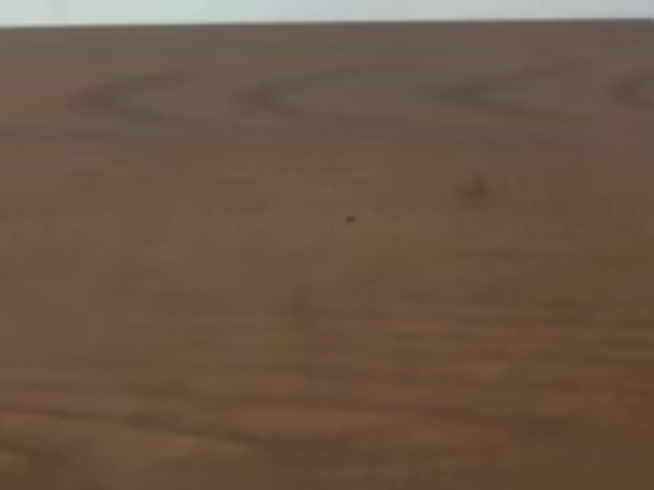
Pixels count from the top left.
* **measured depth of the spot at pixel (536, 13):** 63.0cm
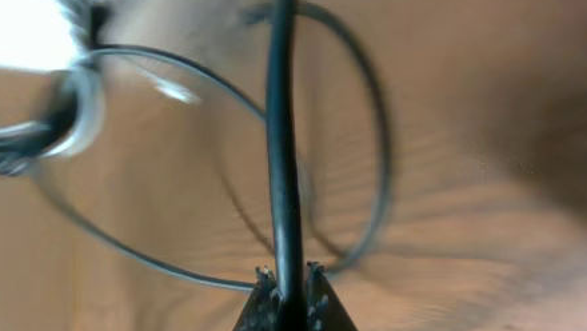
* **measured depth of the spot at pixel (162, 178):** 41.5cm
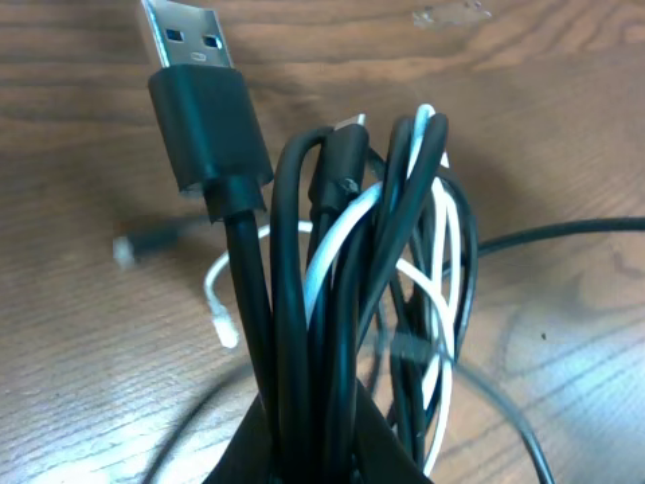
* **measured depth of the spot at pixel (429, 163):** 9.6cm
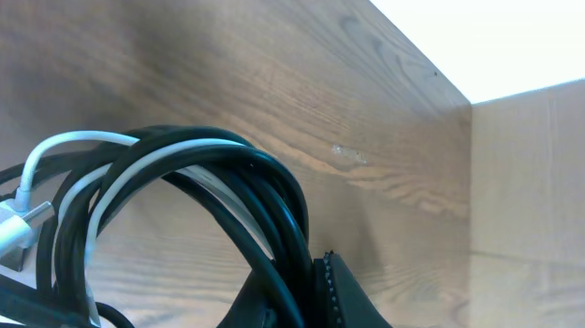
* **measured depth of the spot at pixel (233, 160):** 8.9cm
